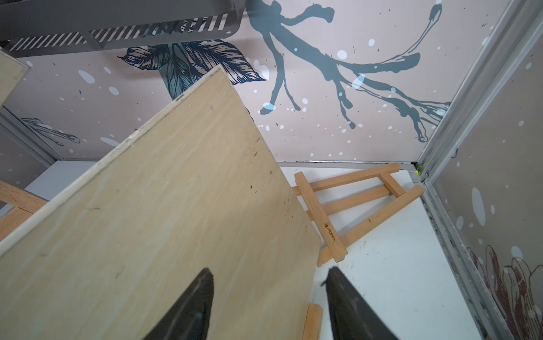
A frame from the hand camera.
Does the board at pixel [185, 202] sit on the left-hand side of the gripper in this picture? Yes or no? Yes.
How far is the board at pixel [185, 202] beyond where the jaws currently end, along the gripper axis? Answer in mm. The board at pixel [185, 202]: 54mm.
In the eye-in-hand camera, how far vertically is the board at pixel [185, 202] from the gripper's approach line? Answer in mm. Nudge it 3mm up.
